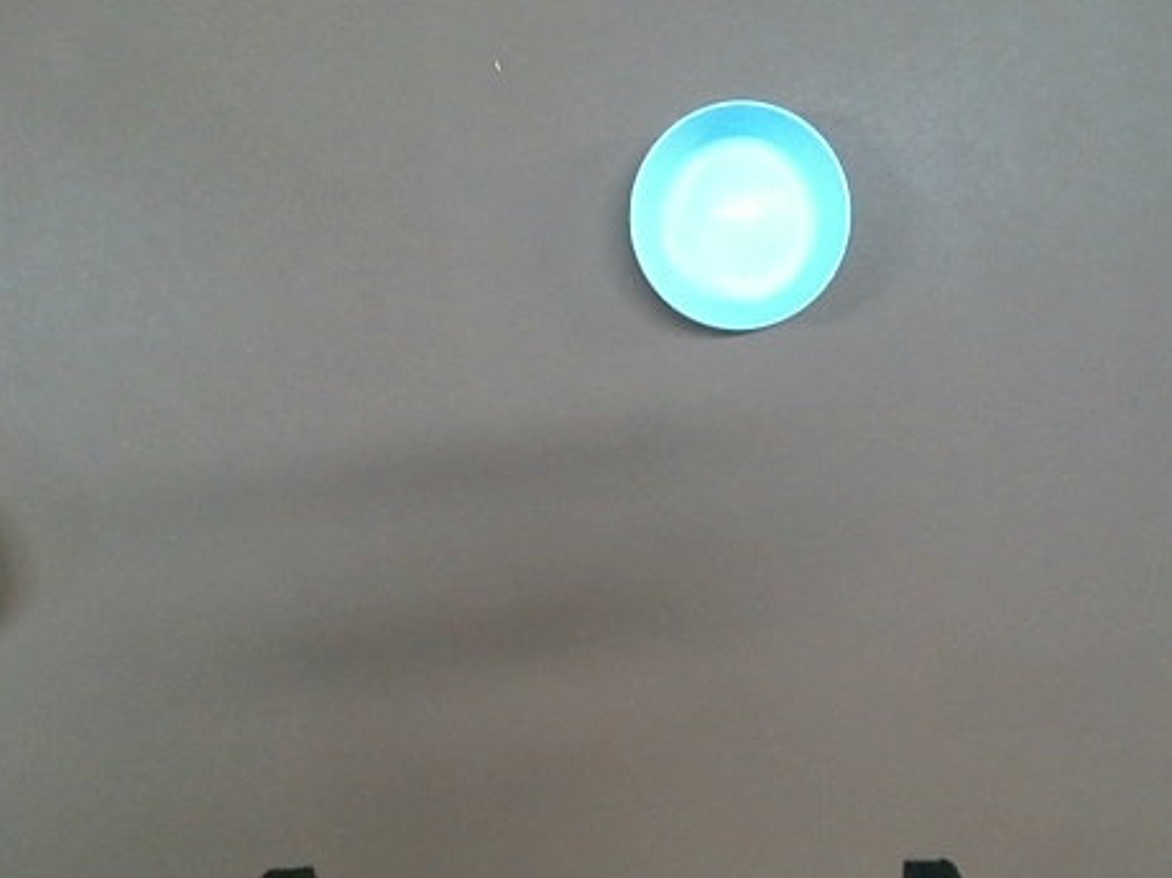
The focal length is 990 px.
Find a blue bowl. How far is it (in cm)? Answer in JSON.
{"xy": [741, 208], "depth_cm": 57.1}
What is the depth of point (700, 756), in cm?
65.4
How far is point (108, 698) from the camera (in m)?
0.659
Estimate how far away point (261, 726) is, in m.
0.659
